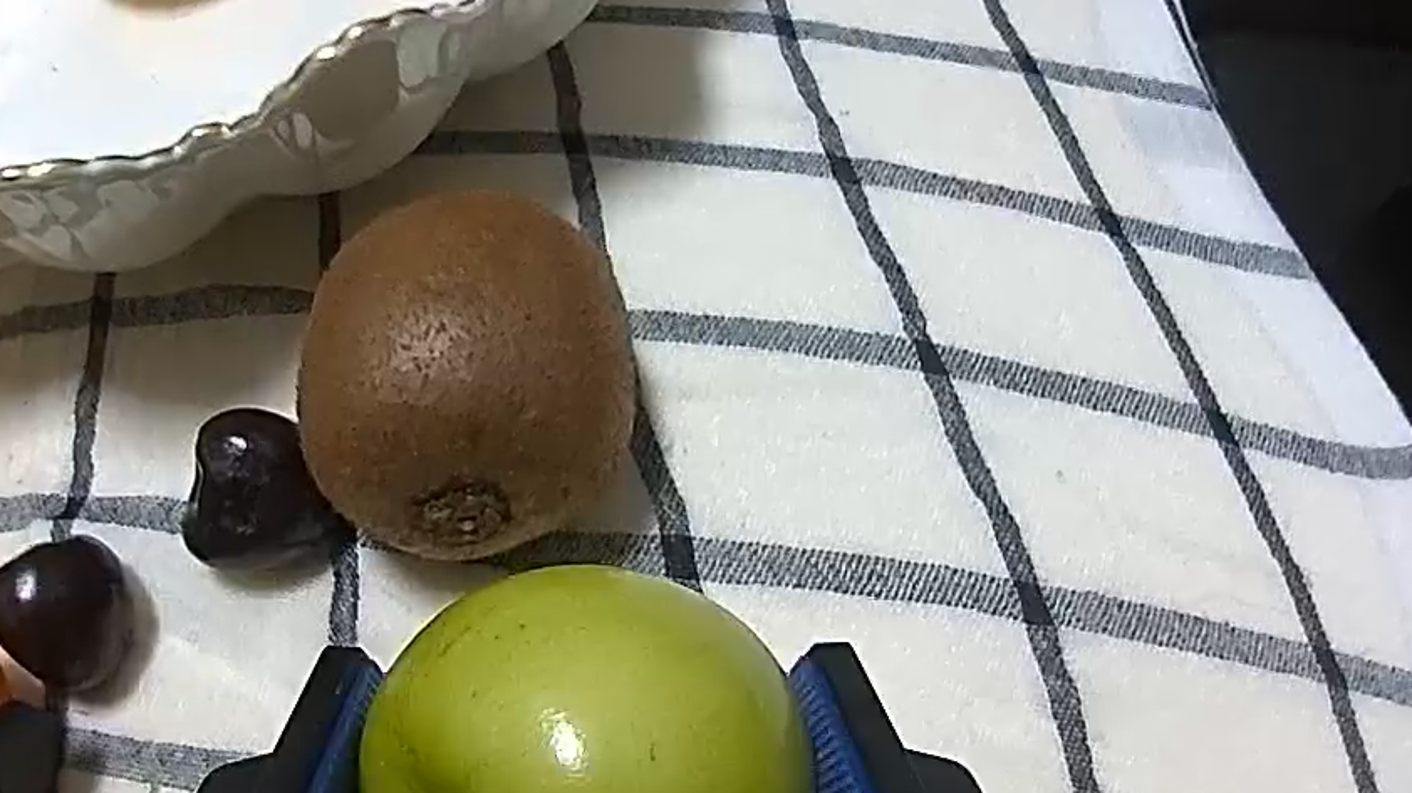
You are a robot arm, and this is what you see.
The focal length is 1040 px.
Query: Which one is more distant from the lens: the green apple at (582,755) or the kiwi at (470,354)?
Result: kiwi
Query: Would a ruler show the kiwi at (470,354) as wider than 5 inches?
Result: No.
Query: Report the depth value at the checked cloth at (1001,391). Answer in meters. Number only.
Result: 0.189
